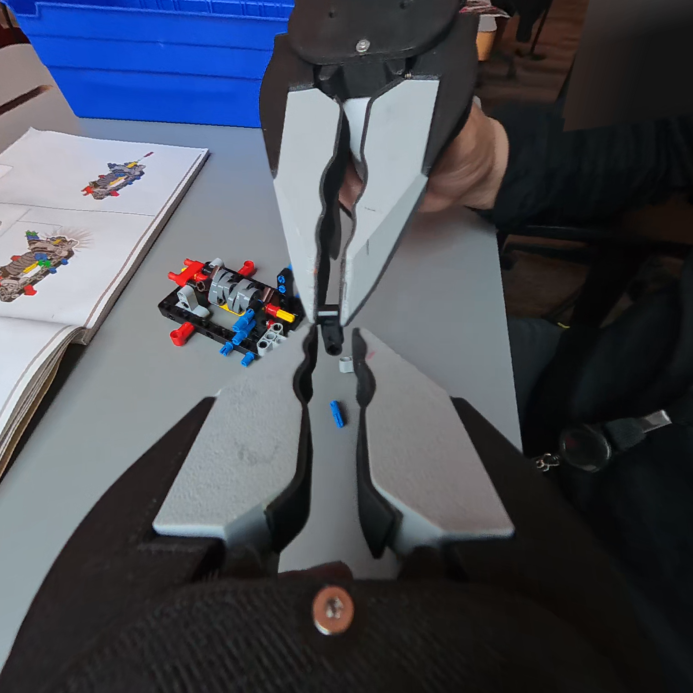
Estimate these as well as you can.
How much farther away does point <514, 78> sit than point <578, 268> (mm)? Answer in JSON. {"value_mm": 1259}
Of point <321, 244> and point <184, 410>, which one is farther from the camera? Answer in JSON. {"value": "point <184, 410>"}
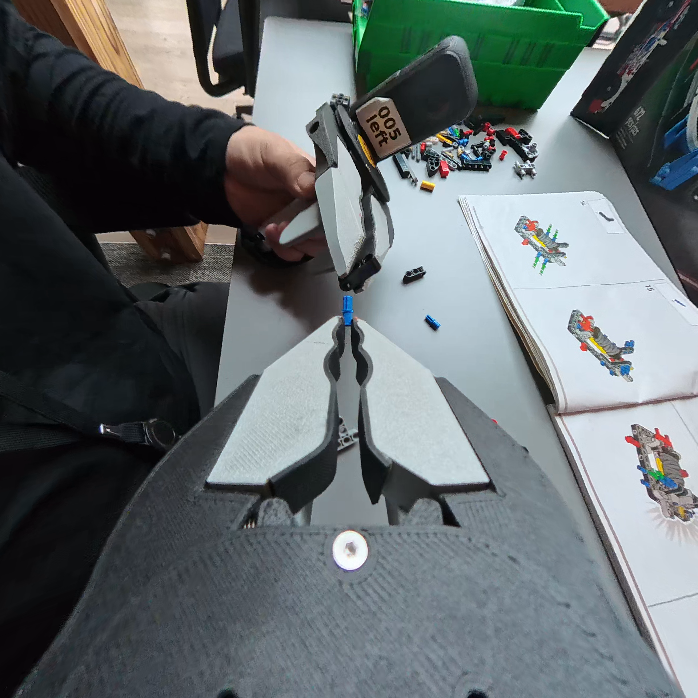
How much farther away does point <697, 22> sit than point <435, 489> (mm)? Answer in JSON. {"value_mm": 261}
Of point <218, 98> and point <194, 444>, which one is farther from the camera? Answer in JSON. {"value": "point <218, 98>"}
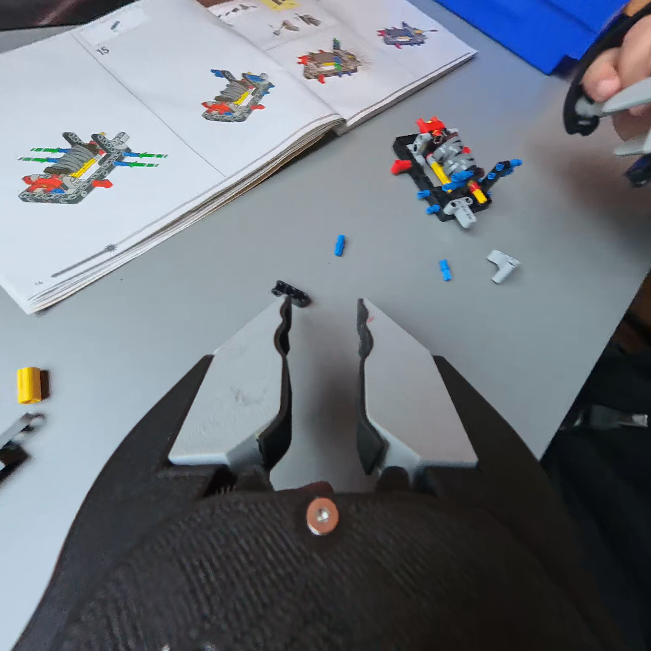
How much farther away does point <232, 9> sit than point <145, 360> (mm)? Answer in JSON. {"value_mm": 125}
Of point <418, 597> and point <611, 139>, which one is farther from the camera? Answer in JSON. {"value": "point <611, 139>"}
